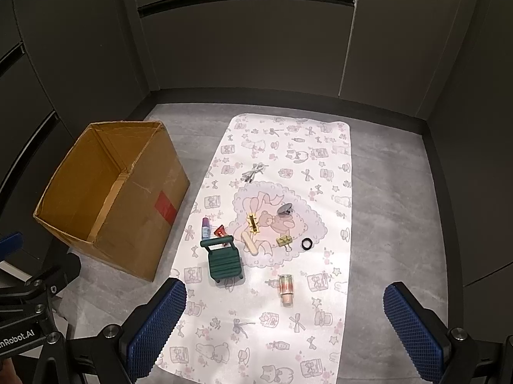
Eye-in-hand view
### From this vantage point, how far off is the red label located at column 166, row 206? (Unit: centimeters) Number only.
49.6

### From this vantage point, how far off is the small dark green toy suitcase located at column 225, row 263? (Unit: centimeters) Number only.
46.3

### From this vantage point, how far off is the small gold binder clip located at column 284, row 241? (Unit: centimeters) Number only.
52.2

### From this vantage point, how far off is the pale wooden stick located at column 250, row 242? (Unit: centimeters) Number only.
51.9

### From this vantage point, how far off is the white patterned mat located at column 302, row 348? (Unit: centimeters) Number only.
41.6

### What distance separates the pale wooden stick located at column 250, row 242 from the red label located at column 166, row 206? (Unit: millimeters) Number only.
212

